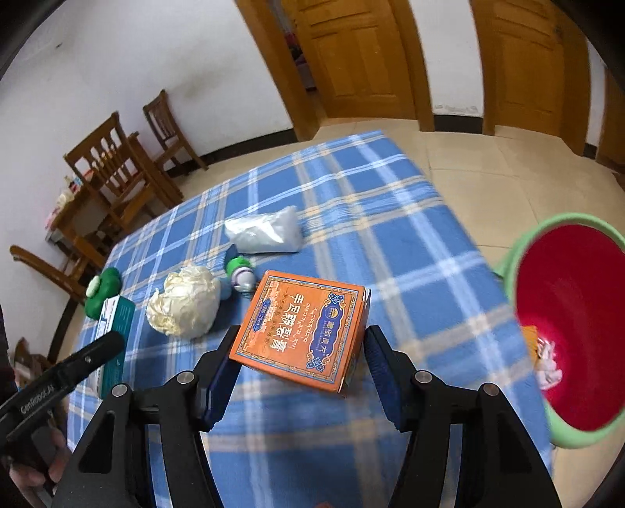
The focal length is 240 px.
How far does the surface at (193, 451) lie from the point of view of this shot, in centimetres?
4.1 cm.
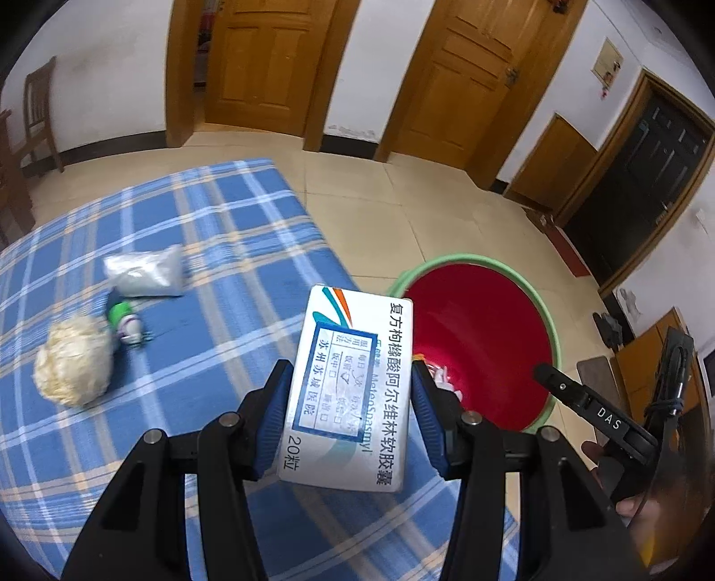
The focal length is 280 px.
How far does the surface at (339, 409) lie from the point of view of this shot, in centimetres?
9.9 cm.
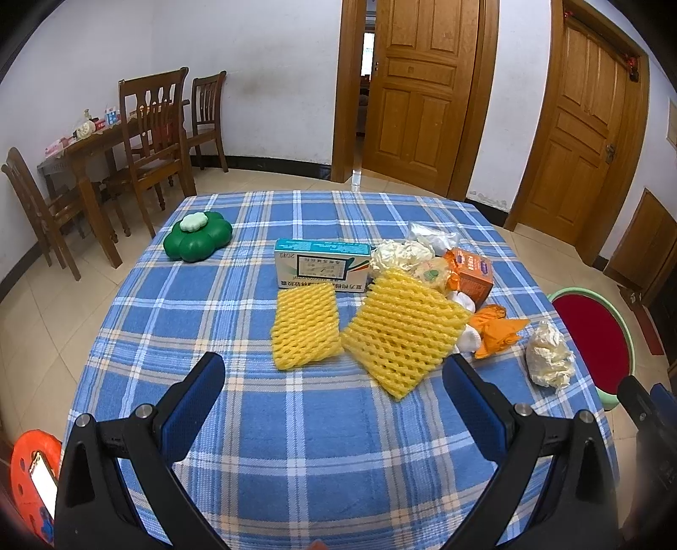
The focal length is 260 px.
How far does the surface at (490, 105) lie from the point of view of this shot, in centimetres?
110.9 cm.
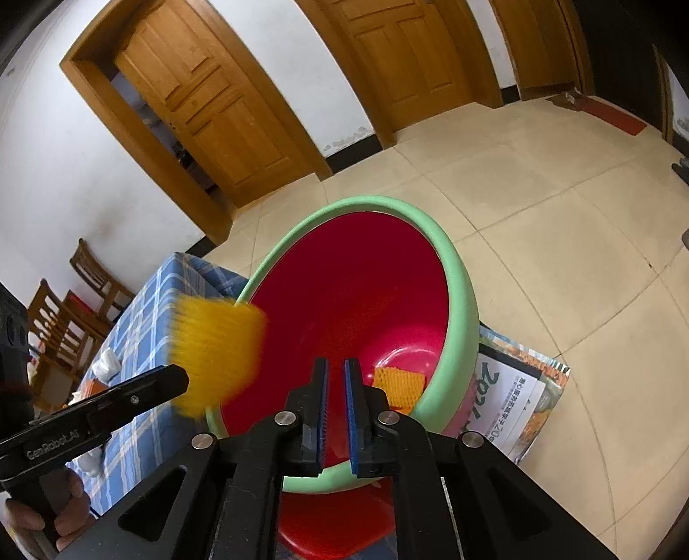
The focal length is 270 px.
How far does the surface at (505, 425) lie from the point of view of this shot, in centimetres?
26.3 cm.
